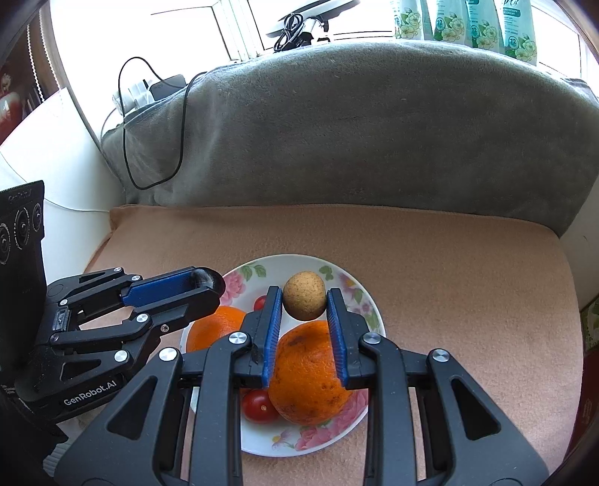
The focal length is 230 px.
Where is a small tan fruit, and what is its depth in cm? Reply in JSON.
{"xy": [303, 295], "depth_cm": 11.3}
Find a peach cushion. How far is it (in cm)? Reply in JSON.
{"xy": [467, 299], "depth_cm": 16.7}
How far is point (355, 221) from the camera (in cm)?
25.2
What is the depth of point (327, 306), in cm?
11.5
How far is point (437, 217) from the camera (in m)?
0.224
